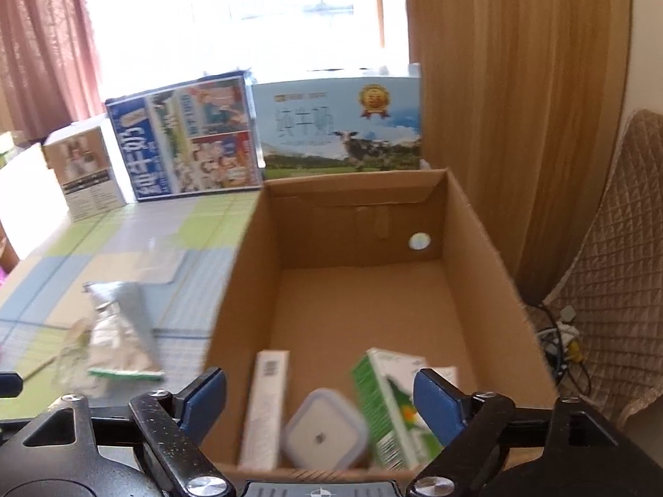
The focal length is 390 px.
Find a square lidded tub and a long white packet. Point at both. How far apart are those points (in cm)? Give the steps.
Square lidded tub: at (325, 434), depth ≈ 27.6 cm
Long white packet: at (264, 406), depth ≈ 30.3 cm
Offset in the image plane ≈ 5.1 cm
Depth offset = 30.3 - 27.6 = 2.7 cm
Distance = √(offset in the image plane² + depth offset²) = √(5.1² + 2.7²) = 5.8 cm
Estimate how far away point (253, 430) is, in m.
0.29
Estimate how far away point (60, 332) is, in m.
0.45
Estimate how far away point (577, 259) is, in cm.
74.6
